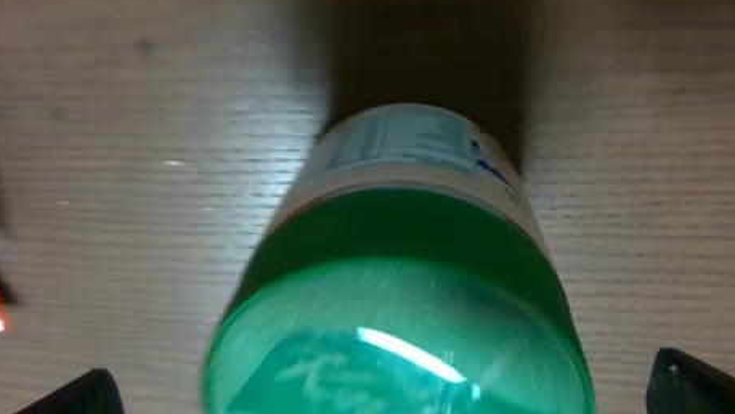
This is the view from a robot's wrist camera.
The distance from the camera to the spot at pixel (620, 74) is 13.8 centimetres.
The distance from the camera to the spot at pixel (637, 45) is 13.4 centimetres.
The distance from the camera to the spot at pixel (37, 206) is 17.6 centimetres.
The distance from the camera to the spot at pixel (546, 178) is 15.2 centimetres.
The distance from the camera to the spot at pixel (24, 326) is 20.1 centimetres.
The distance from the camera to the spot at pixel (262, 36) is 14.4 centimetres.
